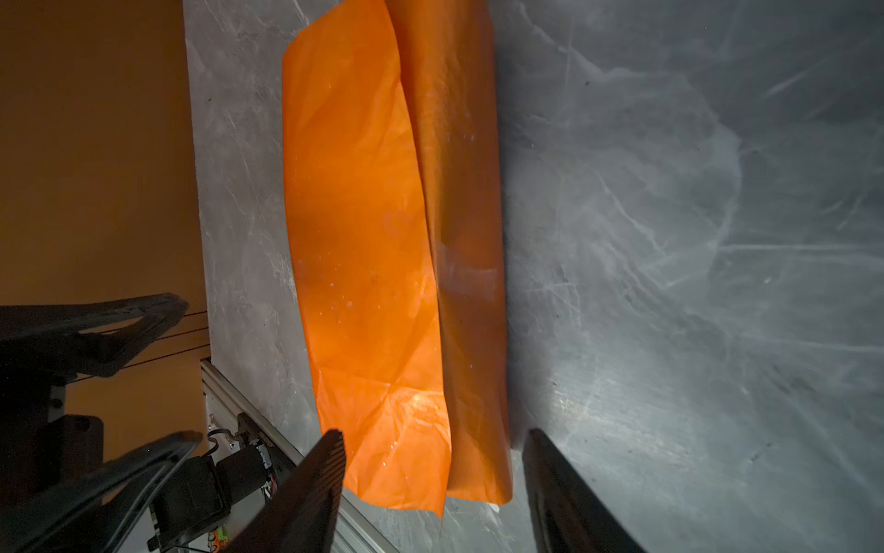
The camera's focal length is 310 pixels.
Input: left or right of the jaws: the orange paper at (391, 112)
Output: left
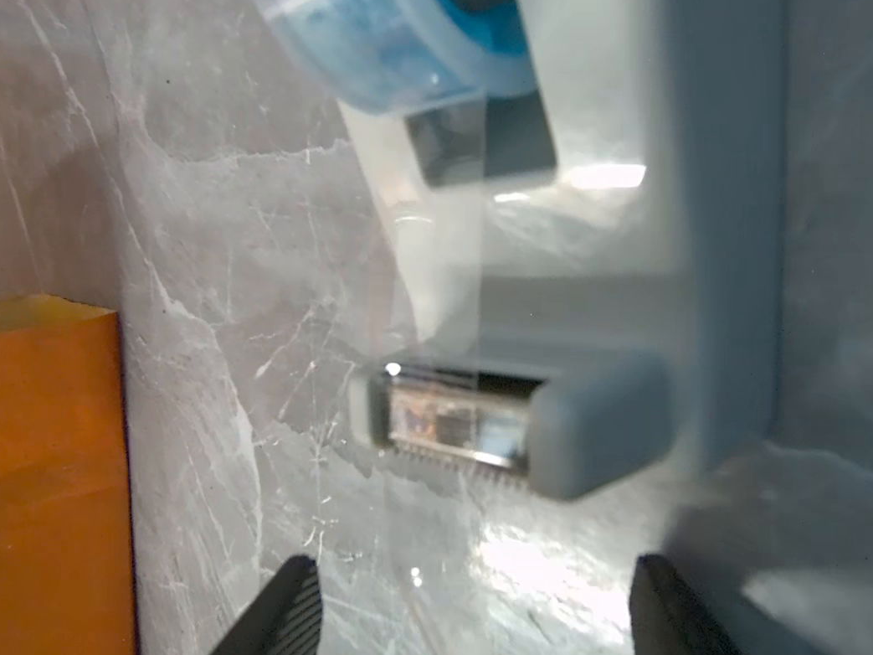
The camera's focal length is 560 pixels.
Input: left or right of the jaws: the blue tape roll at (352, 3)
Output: left
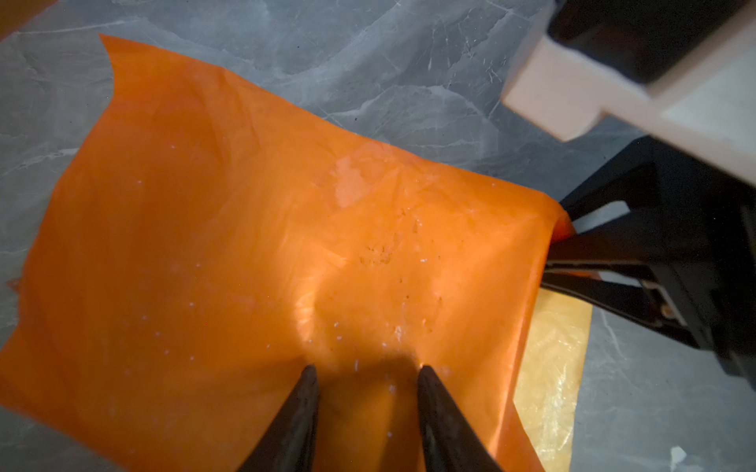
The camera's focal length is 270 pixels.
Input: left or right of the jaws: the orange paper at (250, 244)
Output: left
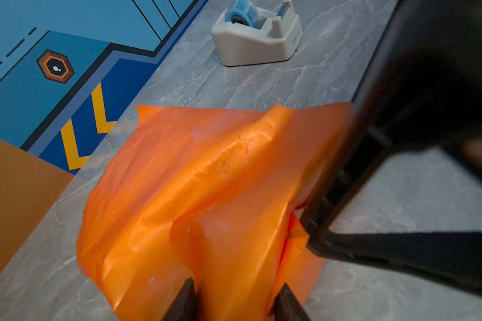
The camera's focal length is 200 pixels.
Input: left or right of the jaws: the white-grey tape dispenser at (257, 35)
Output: right
